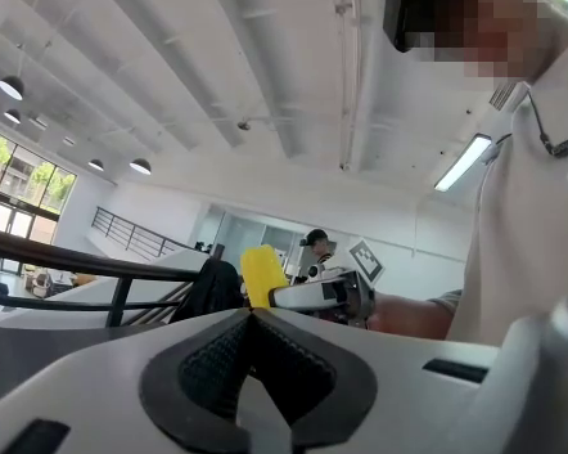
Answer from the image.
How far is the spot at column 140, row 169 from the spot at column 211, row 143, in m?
1.78
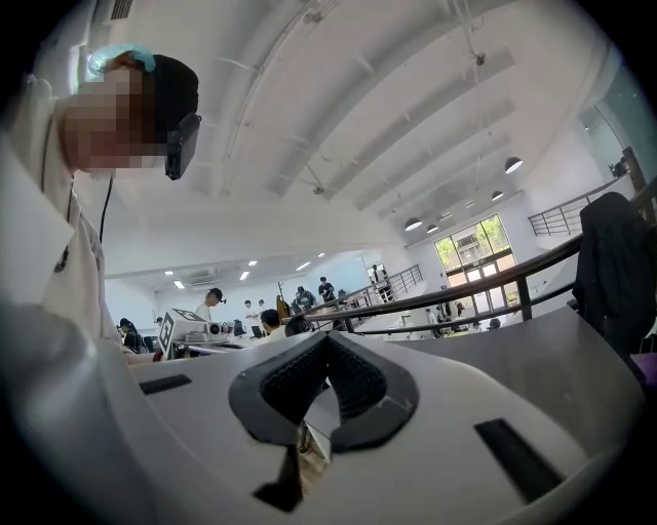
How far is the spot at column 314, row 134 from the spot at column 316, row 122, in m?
0.21
